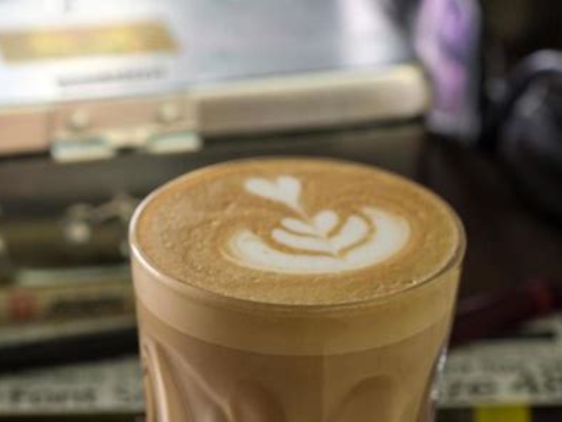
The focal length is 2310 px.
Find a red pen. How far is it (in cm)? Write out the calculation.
Position in the image: (503, 311)
Edge pixels: (451, 333), (561, 290)
Size in pixels = √((561 - 451)² + (333 - 290)²) = 118 px
True size ≈ 3.4 cm
Distance = focal length × true size / size in pixels = 2310 × 3.4 / 118 = 66.6 cm
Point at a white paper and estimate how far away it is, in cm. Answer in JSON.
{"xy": [518, 369], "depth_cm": 65.7}
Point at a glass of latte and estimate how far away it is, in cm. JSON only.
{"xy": [291, 375], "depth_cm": 53.6}
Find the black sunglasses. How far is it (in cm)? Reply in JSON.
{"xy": [532, 117], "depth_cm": 77.7}
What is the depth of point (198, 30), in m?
0.709
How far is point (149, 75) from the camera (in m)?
0.675
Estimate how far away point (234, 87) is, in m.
0.668
